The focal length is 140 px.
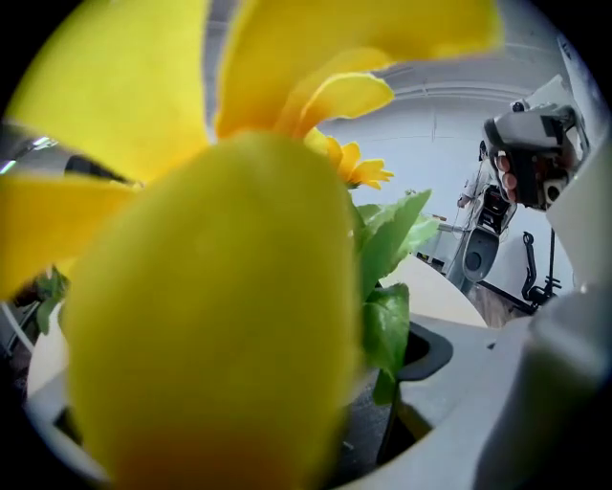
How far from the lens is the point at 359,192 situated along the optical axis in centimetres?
337.4

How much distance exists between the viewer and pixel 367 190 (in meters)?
3.174

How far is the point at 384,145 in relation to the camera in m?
2.572

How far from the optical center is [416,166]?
7.130 feet

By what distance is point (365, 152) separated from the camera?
2.980 meters

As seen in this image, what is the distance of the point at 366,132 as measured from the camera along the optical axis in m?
2.809

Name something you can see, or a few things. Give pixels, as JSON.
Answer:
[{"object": "yellow bloom", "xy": [211, 288]}]

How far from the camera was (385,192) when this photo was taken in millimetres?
2817

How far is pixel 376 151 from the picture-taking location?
2.763m
